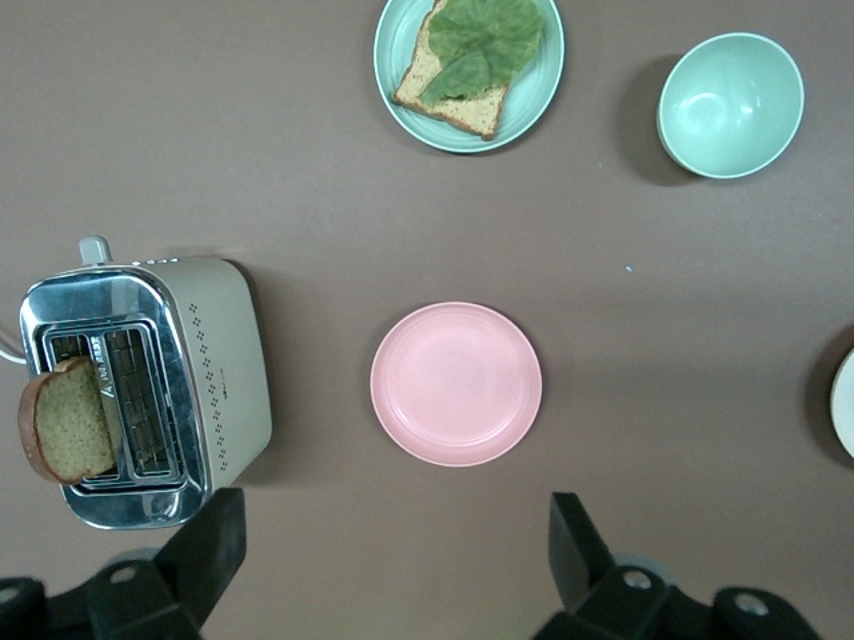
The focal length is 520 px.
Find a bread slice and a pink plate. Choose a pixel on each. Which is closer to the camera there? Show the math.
Bread slice: at (63, 430), depth ~ 44.0 cm
Pink plate: at (455, 374), depth ~ 61.9 cm
Depths: 44.0 < 61.9
Closer to the camera: bread slice
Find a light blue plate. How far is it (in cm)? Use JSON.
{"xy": [535, 86], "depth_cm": 55.0}
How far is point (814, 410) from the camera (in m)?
0.594
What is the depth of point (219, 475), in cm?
50.5
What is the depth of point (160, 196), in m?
0.611
